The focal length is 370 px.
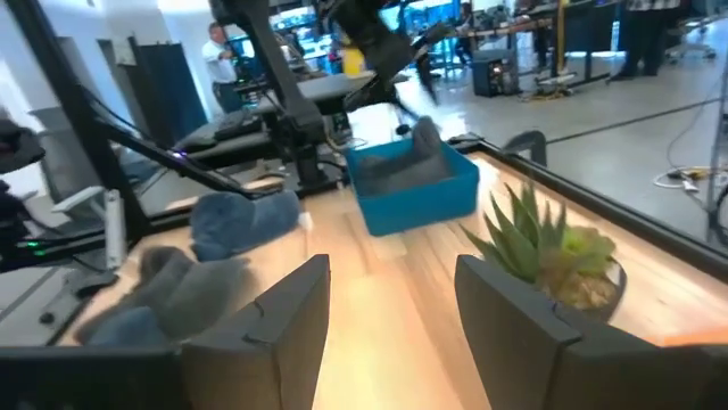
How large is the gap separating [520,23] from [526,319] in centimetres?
461.7

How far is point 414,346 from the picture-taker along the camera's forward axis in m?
0.35

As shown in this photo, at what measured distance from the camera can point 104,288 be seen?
58.3 cm

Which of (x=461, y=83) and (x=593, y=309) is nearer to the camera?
(x=593, y=309)

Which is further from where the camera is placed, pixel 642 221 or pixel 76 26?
pixel 76 26

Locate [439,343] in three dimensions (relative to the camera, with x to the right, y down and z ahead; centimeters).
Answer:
(7.4, 12.9, 35.0)

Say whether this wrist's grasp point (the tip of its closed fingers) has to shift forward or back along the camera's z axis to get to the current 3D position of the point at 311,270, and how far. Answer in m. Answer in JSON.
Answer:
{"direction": "back", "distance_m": 0.018}

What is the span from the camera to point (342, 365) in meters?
0.35

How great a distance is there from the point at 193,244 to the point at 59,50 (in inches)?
16.24

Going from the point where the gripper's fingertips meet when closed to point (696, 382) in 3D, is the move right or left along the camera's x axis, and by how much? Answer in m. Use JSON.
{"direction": "right", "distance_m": 0.025}

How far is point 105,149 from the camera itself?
689mm

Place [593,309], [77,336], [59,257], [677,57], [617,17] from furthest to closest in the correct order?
[677,57], [617,17], [59,257], [77,336], [593,309]

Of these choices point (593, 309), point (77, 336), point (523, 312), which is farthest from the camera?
point (77, 336)

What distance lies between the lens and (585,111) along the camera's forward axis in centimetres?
341.1

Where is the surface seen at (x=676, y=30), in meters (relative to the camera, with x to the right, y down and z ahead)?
(3.093, -1.741, 3.587)

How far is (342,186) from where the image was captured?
76.8 cm

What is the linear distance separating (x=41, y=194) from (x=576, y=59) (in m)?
5.26

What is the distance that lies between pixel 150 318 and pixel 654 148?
3.07m

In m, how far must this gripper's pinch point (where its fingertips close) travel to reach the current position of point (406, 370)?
0.26

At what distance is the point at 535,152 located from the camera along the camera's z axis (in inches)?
28.01

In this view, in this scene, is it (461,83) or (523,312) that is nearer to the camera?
(523,312)

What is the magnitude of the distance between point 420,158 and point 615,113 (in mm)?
3472

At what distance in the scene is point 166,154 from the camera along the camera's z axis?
2.401 ft

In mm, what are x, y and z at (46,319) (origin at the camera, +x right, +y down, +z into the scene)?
(-459, 163, 530)

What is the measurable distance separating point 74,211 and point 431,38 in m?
2.35

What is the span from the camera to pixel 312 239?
0.59 metres

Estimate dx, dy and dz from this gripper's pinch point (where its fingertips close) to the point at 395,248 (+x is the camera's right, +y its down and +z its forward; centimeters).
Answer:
(3.6, 3.9, 40.4)
